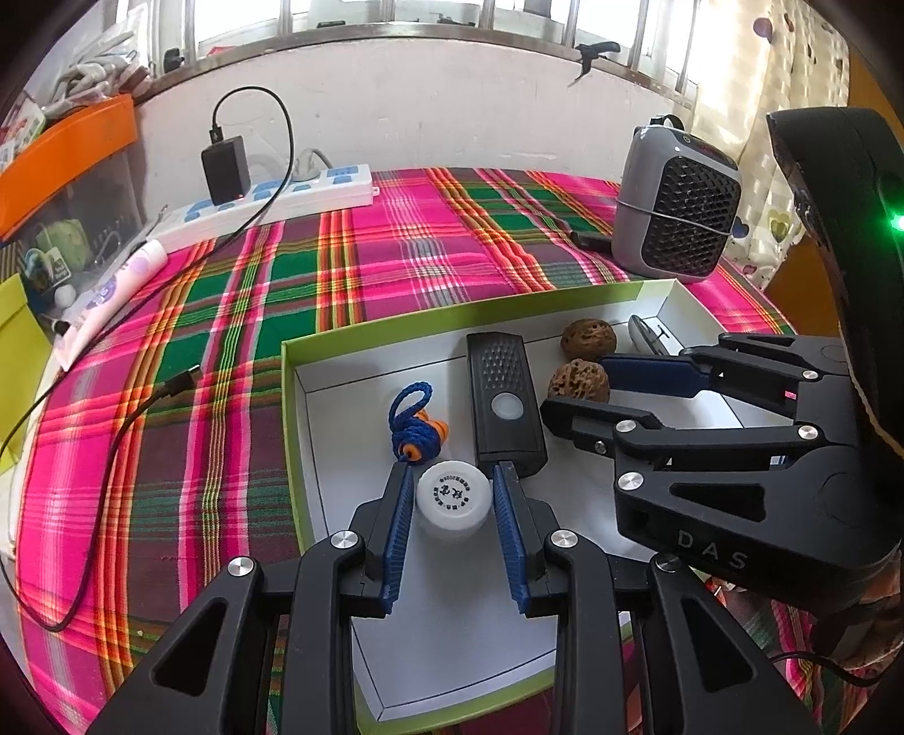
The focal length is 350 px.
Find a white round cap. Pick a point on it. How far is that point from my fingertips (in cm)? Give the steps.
Where the fingertips would meet: pixel (451, 475), depth ≈ 13.1 cm
White round cap: pixel (452, 496), depth ≈ 11.3 cm
Ahead = object depth - fingertip depth = 11.3 - 13.1 = -1.8 cm
Right of the fingertips ≈ 0.1 cm
Down from the fingertips ≈ 0.3 cm
Straight-line distance = √(ahead² + right² + down²) = √((-1.8)² + 0.1² + 0.3²) = 1.8 cm
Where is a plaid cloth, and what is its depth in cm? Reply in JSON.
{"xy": [362, 255], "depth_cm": 24.0}
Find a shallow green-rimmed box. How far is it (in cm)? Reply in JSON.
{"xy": [288, 362], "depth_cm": 13.3}
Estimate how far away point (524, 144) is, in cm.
44.6
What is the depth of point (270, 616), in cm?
6.0
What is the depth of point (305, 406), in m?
0.149
